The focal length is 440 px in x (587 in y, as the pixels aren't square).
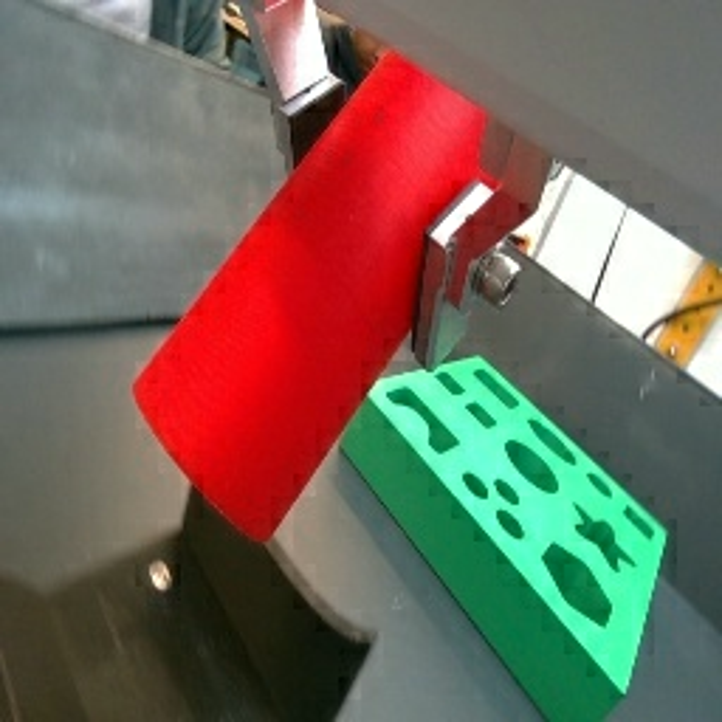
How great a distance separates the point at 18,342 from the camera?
0.31 meters

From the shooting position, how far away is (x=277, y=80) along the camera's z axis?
0.13 metres

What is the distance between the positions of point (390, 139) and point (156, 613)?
0.657ft

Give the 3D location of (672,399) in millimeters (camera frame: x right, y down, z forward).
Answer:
(343, 31, 468)

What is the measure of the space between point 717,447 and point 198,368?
1.751 ft

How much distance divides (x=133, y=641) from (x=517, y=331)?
489 mm

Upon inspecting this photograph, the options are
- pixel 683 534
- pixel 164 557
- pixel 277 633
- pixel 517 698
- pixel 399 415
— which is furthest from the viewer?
pixel 683 534

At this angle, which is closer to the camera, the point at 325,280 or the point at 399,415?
the point at 325,280

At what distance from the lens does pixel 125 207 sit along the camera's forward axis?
1.242ft

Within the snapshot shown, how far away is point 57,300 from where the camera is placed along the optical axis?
0.33 meters

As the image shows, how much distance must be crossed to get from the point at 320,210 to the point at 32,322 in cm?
30.0

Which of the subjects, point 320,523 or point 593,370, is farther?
point 593,370

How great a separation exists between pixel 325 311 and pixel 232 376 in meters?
0.03

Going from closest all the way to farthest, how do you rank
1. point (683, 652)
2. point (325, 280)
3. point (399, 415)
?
point (325, 280) < point (399, 415) < point (683, 652)

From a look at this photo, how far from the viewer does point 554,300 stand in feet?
1.77

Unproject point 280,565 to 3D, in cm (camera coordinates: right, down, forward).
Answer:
(-3.3, 7.1, 20.2)

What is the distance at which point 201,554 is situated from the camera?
0.794ft

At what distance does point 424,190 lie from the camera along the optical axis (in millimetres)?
117

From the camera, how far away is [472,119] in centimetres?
12.2

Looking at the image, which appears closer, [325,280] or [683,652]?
[325,280]

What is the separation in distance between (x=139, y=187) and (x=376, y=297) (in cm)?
35.4

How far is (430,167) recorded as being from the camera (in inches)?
4.62

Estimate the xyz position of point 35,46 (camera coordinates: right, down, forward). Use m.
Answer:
(-0.252, -0.188, 0.347)
